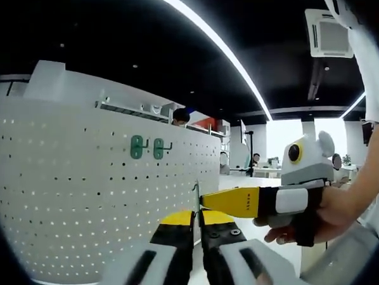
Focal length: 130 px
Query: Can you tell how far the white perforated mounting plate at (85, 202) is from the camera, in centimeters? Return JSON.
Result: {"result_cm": 15.5}
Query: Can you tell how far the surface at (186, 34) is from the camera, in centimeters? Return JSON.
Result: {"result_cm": 160.8}
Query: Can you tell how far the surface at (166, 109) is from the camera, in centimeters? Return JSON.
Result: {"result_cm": 291.0}
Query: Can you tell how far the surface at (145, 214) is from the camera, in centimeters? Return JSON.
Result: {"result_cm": 24.1}
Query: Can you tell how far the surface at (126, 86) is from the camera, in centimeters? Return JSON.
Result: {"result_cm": 253.9}
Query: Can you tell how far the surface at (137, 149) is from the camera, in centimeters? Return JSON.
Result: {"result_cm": 24.0}
